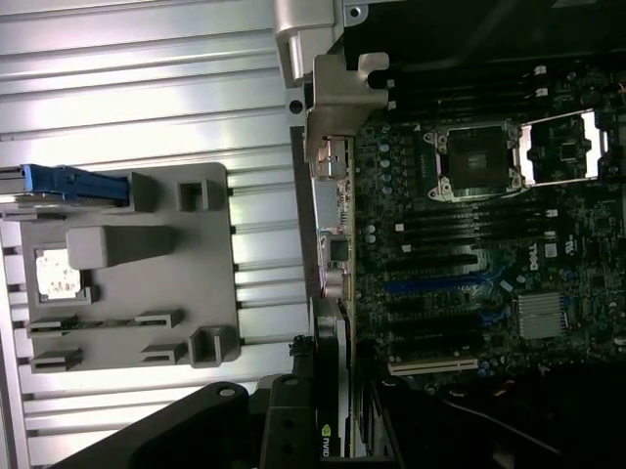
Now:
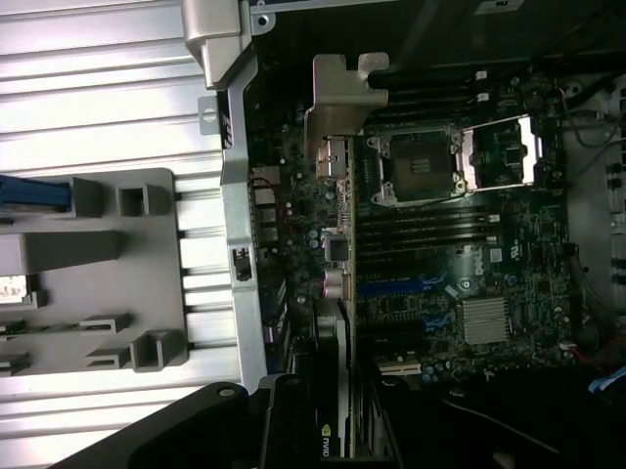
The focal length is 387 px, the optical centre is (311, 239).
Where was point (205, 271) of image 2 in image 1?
[258, 266]
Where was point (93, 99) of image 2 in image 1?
[145, 93]
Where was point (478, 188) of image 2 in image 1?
[536, 183]
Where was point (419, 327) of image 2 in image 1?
[474, 322]
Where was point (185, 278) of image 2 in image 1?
[237, 274]
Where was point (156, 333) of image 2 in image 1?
[209, 329]
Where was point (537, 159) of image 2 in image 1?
[602, 154]
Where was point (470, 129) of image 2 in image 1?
[529, 124]
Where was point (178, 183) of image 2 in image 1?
[231, 178]
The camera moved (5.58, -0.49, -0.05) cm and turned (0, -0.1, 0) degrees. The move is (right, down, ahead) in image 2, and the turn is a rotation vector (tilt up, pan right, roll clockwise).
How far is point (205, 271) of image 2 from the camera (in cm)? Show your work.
Match in image 1: (258, 266)
Lens distortion: small
Corrected for the turn = (258, 266) rotated by (0, 0.1, 0) degrees = (259, 266)
Shift in x = 259 - 205 = 54 px
Pixels from centre = 259 - 311 = -52 px
Depth = (focal length * move right - pixels from centre * move ahead) / shift = (387 * 5.58 - (-52) * (-0.05)) / 54 = (2159.46 - 2.6) / 54 = 2156.86 / 54 = 39.9 cm
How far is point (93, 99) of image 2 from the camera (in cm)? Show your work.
Match in image 1: (145, 93)
Lens distortion: small
Corrected for the turn = (145, 93) rotated by (0, 0.1, 0) degrees = (146, 93)
Shift in x = 146 - 93 = 53 px
Pixels from centre = 146 - 311 = -165 px
Depth = (focal length * move right - pixels from centre * move ahead) / shift = (387 * 5.58 - (-165) * (-0.05)) / 53 = (2159.46 - 8.25) / 53 = 2151.21 / 53 = 40.6 cm
